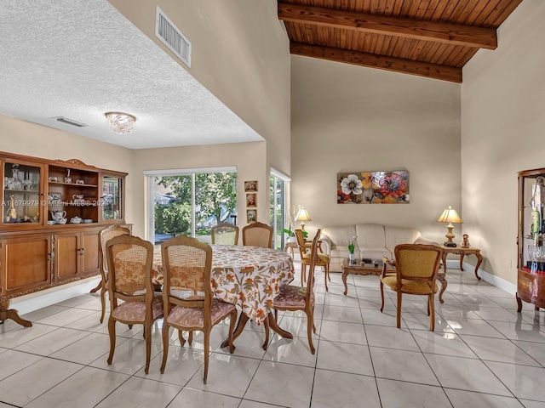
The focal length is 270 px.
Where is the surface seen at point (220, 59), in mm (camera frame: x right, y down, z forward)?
(-540, -1523, 2818)

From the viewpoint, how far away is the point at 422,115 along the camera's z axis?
19.1ft

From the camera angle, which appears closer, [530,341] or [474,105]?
[530,341]

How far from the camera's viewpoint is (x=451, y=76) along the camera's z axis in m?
5.56

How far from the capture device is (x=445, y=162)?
5.66 m

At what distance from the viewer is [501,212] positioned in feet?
13.8

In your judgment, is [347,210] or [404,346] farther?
[347,210]

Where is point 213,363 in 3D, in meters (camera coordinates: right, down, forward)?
(-0.48, 1.30, 2.19)

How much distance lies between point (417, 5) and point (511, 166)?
2.82m

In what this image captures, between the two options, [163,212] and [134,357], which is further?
[163,212]

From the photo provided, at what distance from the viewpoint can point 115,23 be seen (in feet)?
5.35

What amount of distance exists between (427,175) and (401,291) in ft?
12.4

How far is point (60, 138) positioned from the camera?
151 inches

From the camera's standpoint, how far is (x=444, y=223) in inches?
222

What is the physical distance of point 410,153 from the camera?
5.84 m

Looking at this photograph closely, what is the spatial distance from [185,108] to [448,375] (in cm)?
345

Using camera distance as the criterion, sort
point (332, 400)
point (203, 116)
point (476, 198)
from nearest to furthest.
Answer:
point (332, 400), point (203, 116), point (476, 198)

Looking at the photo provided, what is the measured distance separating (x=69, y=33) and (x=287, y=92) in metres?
4.94

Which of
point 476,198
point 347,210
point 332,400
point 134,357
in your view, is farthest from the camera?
point 347,210

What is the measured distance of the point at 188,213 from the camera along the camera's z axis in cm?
502

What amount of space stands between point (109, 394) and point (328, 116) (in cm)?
606

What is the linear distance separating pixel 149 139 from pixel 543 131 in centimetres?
547

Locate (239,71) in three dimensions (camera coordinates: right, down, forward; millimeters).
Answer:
(-402, -1623, 3293)
